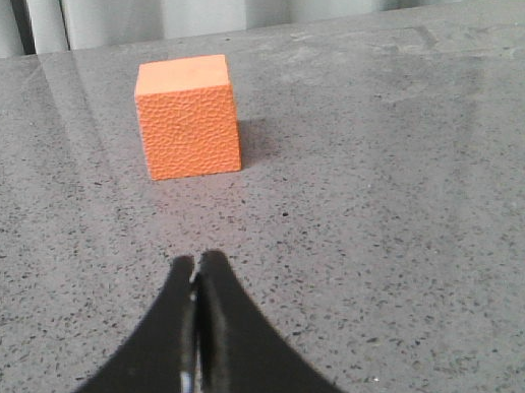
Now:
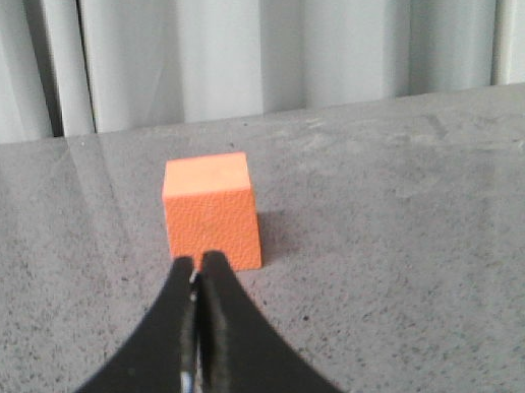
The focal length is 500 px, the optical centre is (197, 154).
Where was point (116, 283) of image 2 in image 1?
[89, 187]
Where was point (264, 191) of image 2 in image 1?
[245, 101]
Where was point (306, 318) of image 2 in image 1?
[286, 214]
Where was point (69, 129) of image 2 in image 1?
[41, 47]
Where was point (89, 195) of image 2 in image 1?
[61, 107]
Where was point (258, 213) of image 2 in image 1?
[239, 121]
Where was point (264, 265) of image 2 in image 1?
[243, 168]
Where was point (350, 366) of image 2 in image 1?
[330, 256]
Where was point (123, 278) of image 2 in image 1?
[96, 183]
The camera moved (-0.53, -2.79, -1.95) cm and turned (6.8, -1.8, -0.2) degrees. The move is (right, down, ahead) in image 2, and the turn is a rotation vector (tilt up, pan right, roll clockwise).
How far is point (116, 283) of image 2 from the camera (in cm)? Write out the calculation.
In image 1: (89, 187)
Lens distortion: small
Without the rotation = (89, 187) rotated by (-6.8, 1.8, 0.2) degrees = (104, 247)
Parallax in y = 247 - 283 = -36 px
Pixels from centre = 247 - 154 = 93 px
Depth = (focal length × move down - pixels from centre × move ahead) / parallax = (500 × (-2.79) - 93 × (-1.95)) / (-36) = (-1395 - (-181.35)) / (-36) = -1213.65 / (-36) = 33.7 cm
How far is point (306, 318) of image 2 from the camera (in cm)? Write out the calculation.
In image 1: (286, 214)
Lens distortion: small
Without the rotation = (286, 214) rotated by (-6.8, 1.8, 0.2) degrees = (304, 276)
Parallax in y = 276 - 318 = -42 px
Pixels from centre = 276 - 154 = 122 px
Depth = (focal length × move down - pixels from centre × move ahead) / parallax = (500 × (-2.79) - 122 × (-1.95)) / (-42) = (-1395 - (-237.9)) / (-42) = -1157.1 / (-42) = 27.5 cm
